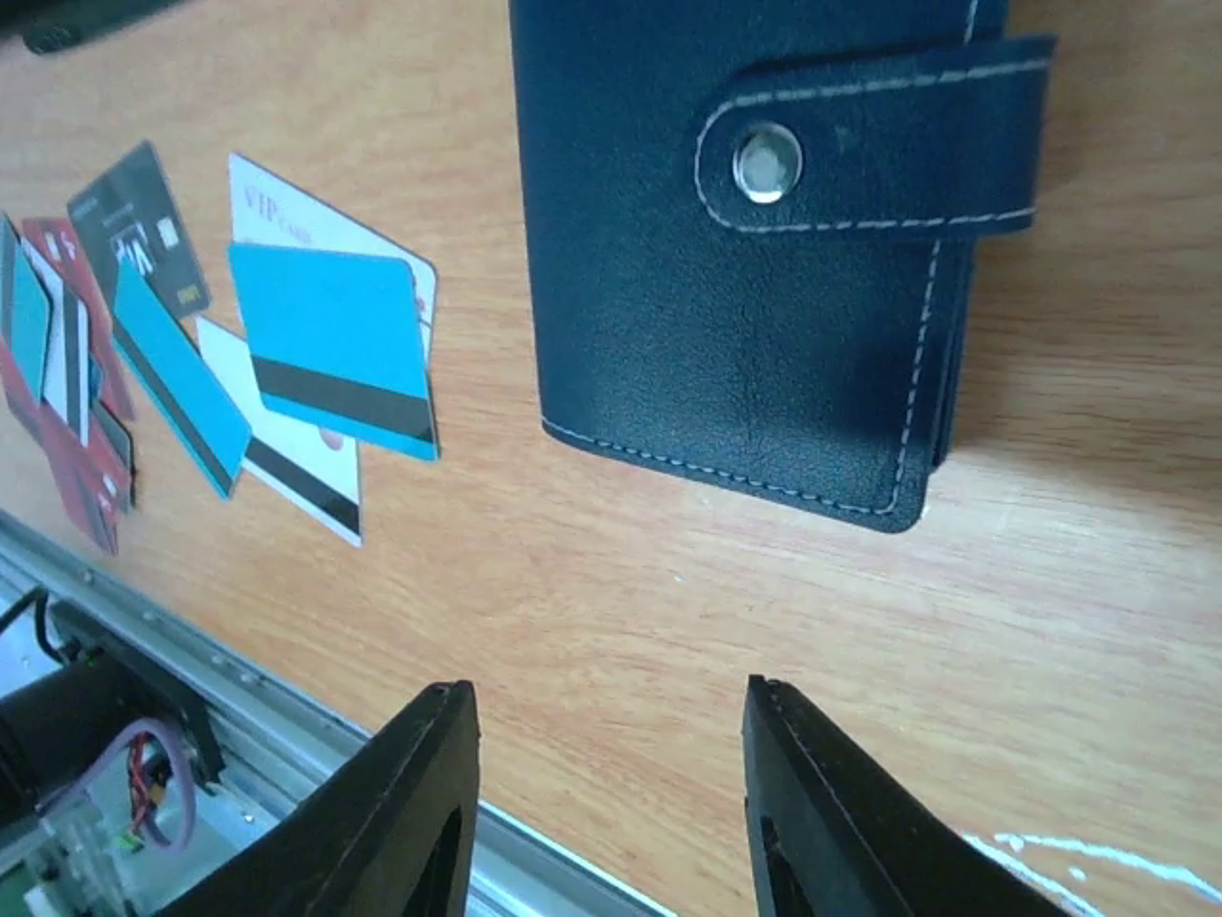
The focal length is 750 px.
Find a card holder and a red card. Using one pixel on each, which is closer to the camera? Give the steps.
Card holder: at (766, 182), depth ≈ 10.1 cm
Red card: at (52, 234), depth ≈ 30.6 cm
Comparison: 10.1 < 30.6
Answer: card holder
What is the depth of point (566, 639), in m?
0.197
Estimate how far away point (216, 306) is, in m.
0.245
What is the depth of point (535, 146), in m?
0.123
